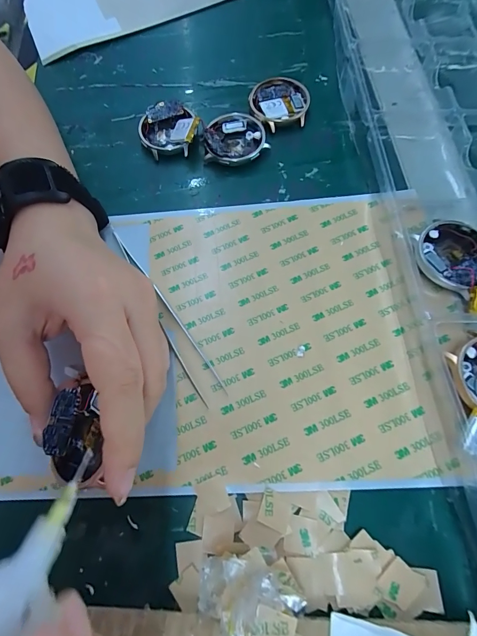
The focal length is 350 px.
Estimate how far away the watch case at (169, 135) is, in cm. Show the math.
Opposite edges: (137, 129), (198, 129)
True size ≈ 4.6 cm
Size in the image = 198 − 137 = 61 px
Distance from the camera = focal length × true size ÷ size in the image = 350 × 4.6 ÷ 61 = 26.4 cm
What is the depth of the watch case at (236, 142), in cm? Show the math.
Opposite edges: (203, 145), (270, 146)
True size ≈ 4.9 cm
Size in the image = √((270 − 203)² + (146 − 145)²) = 67 px
Distance from the camera = focal length × true size ÷ size in the image = 350 × 4.9 ÷ 67 = 25.6 cm
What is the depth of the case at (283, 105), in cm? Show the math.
Opposite edges: (248, 101), (310, 101)
True size ≈ 4.7 cm
Size in the image = 310 − 248 = 62 px
Distance from the camera = focal length × true size ÷ size in the image = 350 × 4.7 ÷ 62 = 26.5 cm
